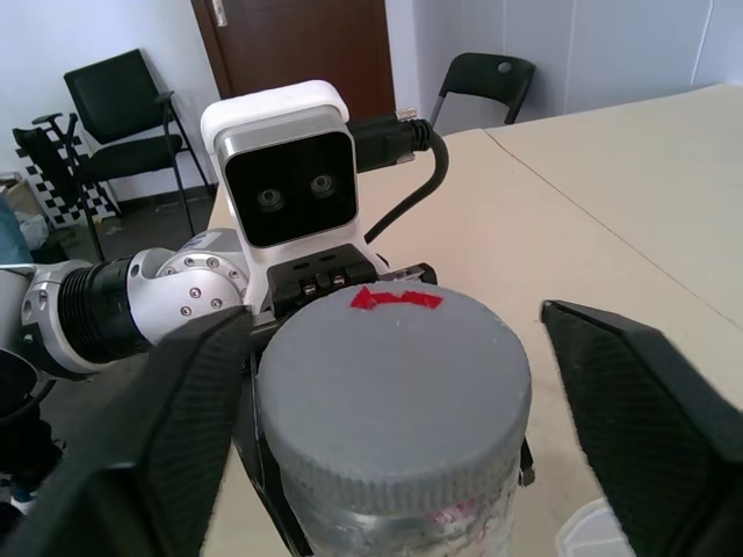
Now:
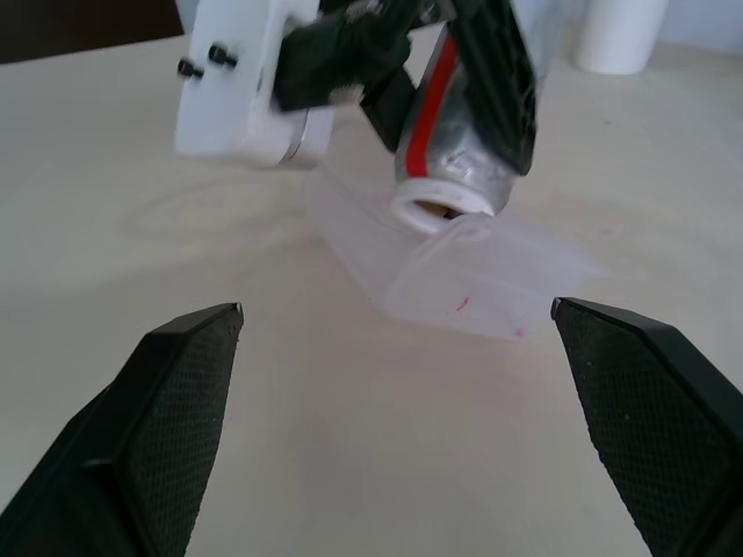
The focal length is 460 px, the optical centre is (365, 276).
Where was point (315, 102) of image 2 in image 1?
moved
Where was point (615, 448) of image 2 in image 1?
on the gripper
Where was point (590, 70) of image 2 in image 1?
out of view
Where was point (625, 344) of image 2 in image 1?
on the gripper
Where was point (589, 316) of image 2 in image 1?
on the gripper
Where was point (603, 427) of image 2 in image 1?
on the gripper
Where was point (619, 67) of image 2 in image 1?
out of view
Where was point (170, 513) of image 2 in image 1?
on the gripper
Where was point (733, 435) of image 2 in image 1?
on the gripper
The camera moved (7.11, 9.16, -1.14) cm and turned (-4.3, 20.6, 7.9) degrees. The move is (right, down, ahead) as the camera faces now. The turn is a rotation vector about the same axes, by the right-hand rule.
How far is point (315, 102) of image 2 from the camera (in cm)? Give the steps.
Same point in image 1: it moved, so can't triangulate
Depth by eye ≈ 14.1 cm
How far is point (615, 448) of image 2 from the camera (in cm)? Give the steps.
Same point in image 1: it moves with the camera, so can't triangulate
Depth by eye ≈ 7.8 cm
